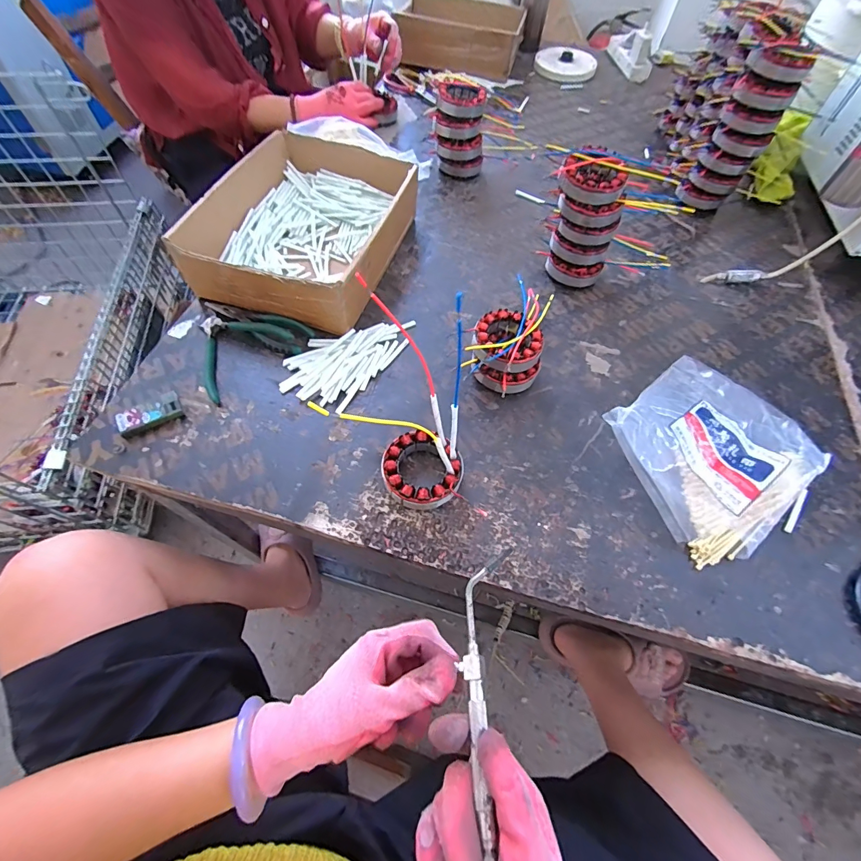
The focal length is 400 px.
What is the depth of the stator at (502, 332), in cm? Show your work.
Endpoints: (472, 341), (544, 341)
Physical size ≈ 9.0 cm
Size in the image = 544 − 472 = 72 px
Distance from the camera = focal length × physical size ÷ size in the image = 400 × 9.0 ÷ 72 = 50.0 cm
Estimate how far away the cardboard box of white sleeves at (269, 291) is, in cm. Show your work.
Endpoints: (180, 217), (385, 273)
Physical size ≈ 32.4 cm
Size in the image = √((385 − 180)² + (273 − 217)²) = 213 px
Distance from the camera = focal length × physical size ÷ size in the image = 400 × 32.4 ÷ 213 = 60.8 cm
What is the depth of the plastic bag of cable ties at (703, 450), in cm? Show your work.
Endpoints: (657, 377), (775, 526)
Physical size ≈ 22.1 cm
Size in the image = √((775 − 657)² + (526 − 377)²) = 190 px
Distance from the camera = focal length × physical size ÷ size in the image = 400 × 22.1 ÷ 190 = 46.5 cm
